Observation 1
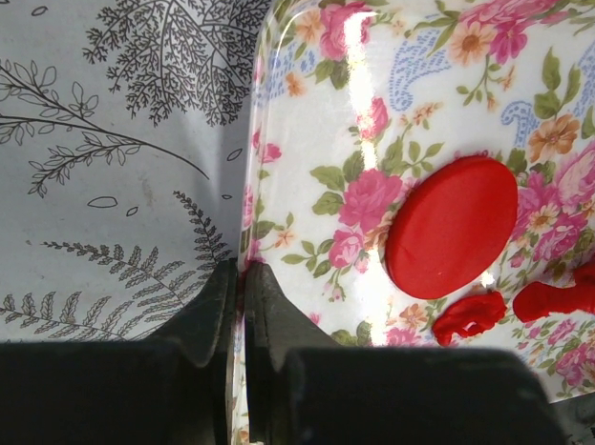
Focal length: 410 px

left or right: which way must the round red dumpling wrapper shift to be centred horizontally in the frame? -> left
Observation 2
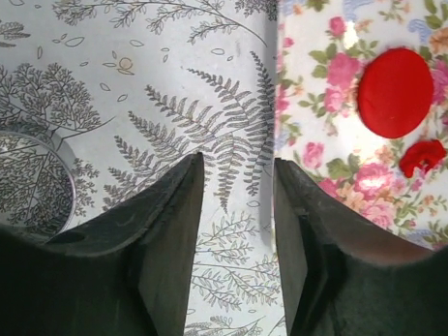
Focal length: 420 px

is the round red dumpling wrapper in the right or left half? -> right
